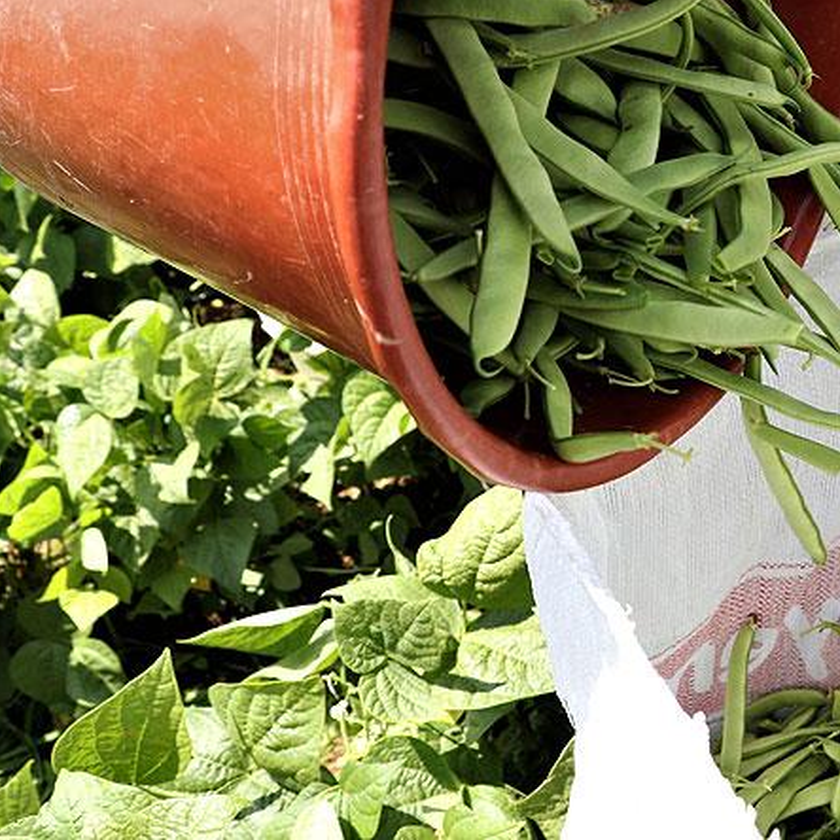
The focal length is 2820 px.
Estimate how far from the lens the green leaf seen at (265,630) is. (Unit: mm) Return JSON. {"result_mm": 1520}
